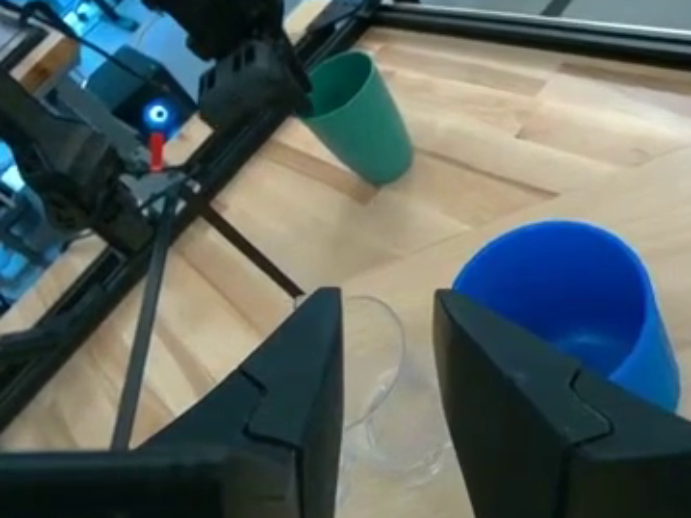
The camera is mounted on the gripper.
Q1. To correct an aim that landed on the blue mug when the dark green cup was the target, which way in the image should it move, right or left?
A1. left

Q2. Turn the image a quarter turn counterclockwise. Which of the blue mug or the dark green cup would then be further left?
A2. the dark green cup

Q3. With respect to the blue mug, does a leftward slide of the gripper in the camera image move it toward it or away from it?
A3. away from it

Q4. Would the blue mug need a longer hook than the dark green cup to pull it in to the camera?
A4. no

